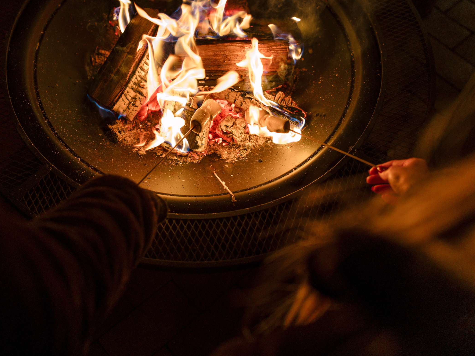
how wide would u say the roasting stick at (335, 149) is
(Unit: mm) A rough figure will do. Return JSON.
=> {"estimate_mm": 5}
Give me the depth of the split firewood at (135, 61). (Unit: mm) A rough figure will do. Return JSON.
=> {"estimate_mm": 830}
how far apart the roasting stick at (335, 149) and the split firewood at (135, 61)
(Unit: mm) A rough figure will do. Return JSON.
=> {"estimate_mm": 396}
